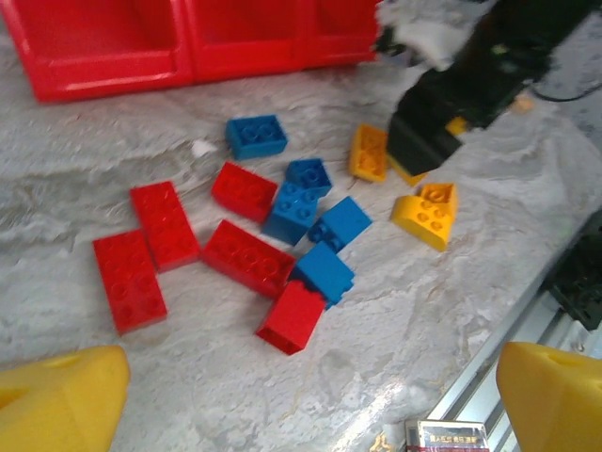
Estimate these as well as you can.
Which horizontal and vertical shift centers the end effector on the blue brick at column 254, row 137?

left: 50 mm, then up: 1 mm

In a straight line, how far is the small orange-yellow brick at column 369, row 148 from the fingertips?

roughly 309 mm

